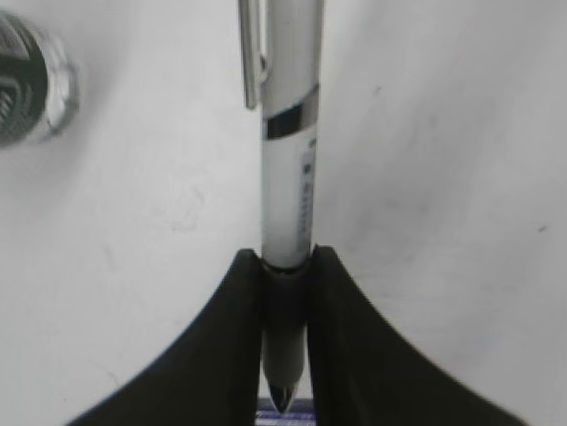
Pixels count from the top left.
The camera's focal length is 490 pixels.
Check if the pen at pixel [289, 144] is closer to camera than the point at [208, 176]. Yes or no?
yes
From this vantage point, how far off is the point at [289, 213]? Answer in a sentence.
The z-distance from the camera to the point at [289, 213] is 0.109 m.
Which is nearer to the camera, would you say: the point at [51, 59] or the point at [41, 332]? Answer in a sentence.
Of the point at [51, 59] and the point at [41, 332], nearest the camera position is the point at [51, 59].
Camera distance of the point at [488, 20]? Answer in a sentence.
The point at [488, 20] lies at roughly 0.227 m from the camera.
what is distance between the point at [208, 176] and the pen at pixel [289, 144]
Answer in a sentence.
The distance from the point at [208, 176] to the pen at pixel [289, 144] is 0.152 m.
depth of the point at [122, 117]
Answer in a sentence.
The z-distance from the camera to the point at [122, 117] is 0.241 m.
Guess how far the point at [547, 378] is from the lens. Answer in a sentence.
Seen from the camera, the point at [547, 378] lies at a depth of 0.268 m.
